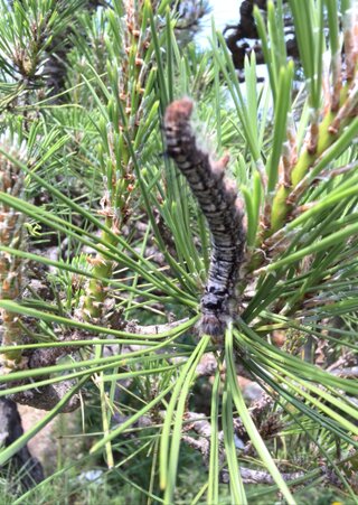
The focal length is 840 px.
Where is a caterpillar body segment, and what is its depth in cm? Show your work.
Location: (214, 212)
Endpoints: (185, 97), (223, 335)
Size in the image = sqrt((223 - 185)^2 + (335 - 97)^2) = 241 px
True size: about 5.8 cm
Depth = focal length * true size / size in the image = 840 * 5.8 / 241 = 20.2 cm
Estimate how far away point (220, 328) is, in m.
0.24
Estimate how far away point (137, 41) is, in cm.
25.8
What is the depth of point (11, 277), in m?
0.23
